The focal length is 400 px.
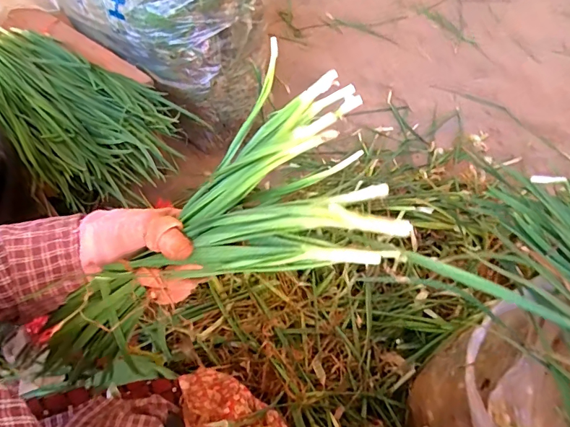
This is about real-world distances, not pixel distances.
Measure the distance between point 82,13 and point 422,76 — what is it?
966 mm

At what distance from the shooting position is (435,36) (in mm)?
1447

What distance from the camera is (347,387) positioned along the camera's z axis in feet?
2.106

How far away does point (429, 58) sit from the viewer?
135.4 centimetres

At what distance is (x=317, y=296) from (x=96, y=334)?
438mm

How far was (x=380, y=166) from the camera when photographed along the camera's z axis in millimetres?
1029

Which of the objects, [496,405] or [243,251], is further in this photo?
[496,405]

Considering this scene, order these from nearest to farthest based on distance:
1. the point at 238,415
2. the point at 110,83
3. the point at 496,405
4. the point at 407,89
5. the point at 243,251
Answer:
1. the point at 243,251
2. the point at 496,405
3. the point at 238,415
4. the point at 110,83
5. the point at 407,89

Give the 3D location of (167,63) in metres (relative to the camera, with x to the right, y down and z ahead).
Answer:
(-0.252, -0.321, 0.853)

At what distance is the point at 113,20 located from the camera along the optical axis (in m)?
0.798

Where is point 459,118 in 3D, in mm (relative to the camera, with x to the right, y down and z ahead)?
(487, -267, 1174)

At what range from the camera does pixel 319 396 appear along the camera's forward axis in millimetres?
593

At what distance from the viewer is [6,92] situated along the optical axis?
690 mm

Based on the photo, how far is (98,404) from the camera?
1.452ft

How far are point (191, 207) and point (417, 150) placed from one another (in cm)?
87.6

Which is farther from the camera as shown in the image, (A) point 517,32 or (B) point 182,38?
(A) point 517,32

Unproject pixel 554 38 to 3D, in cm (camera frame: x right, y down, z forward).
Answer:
(90.1, -58.8, 142.1)

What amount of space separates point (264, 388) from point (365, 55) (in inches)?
43.81

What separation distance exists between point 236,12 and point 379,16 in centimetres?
85.7

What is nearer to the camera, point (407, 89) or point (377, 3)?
point (407, 89)

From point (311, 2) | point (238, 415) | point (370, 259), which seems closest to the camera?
point (370, 259)

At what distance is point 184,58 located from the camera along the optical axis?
2.722ft

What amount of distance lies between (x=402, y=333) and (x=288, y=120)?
1.764 ft
